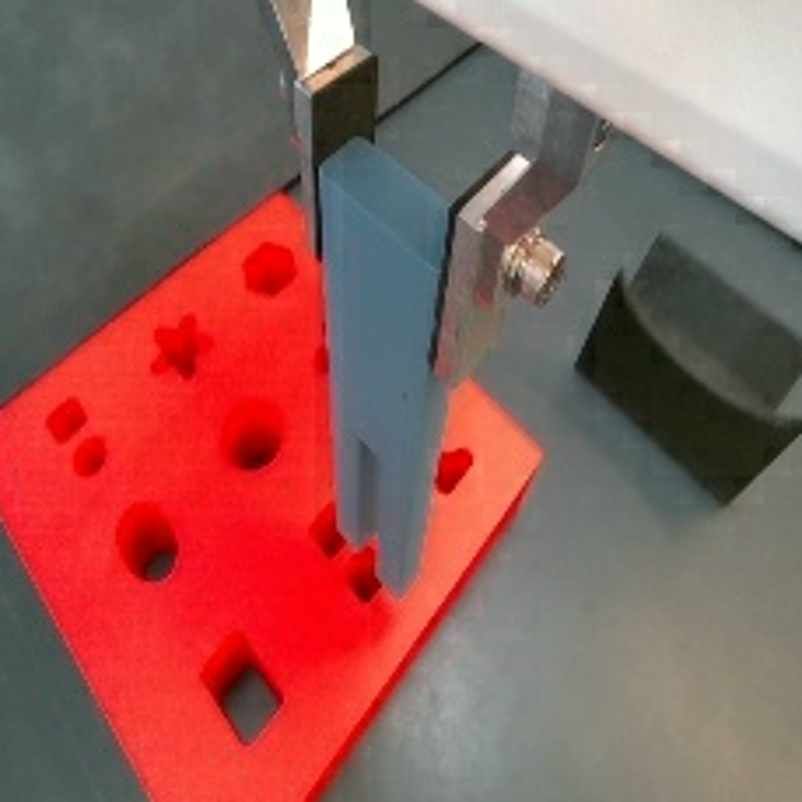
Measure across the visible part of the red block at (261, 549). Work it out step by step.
Actual size ~ 23.3 cm
Opposite edges: (66, 360), (395, 680)
Size in the image = sqrt((395 - 66)**2 + (680 - 360)**2) = 459 px
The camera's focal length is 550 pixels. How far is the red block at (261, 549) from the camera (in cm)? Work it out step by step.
Distance from the camera = focal length * actual size / size in the image = 550 * 23.3 / 459 = 27.9 cm
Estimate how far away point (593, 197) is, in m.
0.487
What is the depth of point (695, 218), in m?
0.481
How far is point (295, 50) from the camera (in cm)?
12.5
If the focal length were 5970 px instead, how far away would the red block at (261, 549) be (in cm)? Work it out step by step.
Distance from the camera = focal length * actual size / size in the image = 5970 * 23.3 / 459 = 303.1 cm
